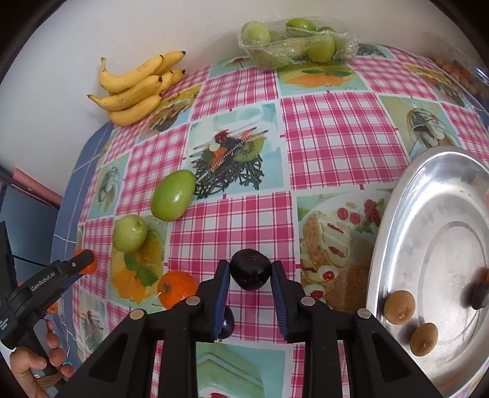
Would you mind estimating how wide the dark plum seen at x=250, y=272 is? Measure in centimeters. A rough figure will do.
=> 3 cm.
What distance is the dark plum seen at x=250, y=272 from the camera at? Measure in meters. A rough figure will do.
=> 0.11 m.
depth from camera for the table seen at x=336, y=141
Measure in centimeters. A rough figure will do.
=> 16 cm.
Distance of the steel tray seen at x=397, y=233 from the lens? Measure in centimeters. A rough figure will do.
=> 11 cm.
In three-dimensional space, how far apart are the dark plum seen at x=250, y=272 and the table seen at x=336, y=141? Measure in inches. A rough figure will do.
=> 6 in.
